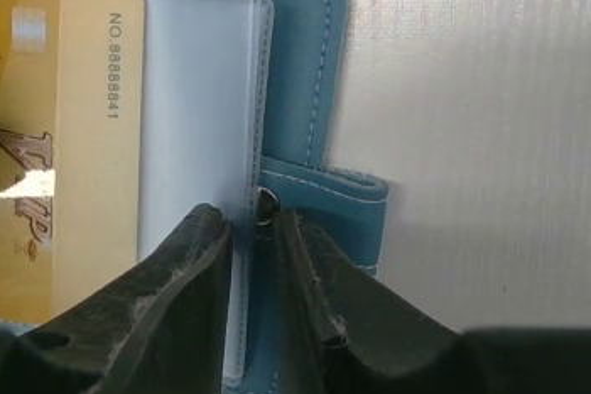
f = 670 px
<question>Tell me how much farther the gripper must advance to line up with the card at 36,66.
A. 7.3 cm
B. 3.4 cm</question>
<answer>B.</answer>
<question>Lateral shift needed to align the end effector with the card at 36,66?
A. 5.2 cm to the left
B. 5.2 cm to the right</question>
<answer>A.</answer>
